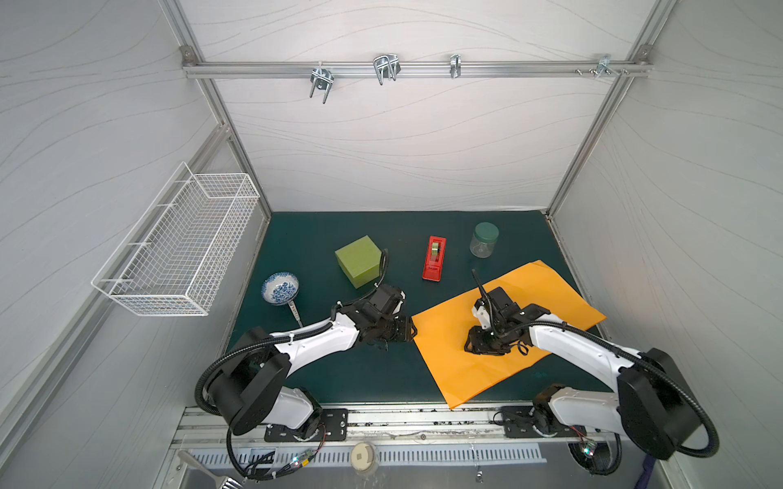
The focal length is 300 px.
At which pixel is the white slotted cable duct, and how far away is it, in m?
(195, 456), 0.709 m
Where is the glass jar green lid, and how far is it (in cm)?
(484, 236), 103.5 cm
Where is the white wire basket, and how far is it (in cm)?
(172, 260), 69.6 cm
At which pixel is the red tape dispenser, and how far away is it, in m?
(433, 269), 0.988 m
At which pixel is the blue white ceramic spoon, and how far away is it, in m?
(279, 288), 0.998 m
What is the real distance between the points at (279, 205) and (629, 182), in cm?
123.4
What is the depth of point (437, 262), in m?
1.020
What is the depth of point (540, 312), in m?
0.630
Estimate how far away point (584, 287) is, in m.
1.079
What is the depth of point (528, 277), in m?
1.044
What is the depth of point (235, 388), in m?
0.437
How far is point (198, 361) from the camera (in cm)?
82.6
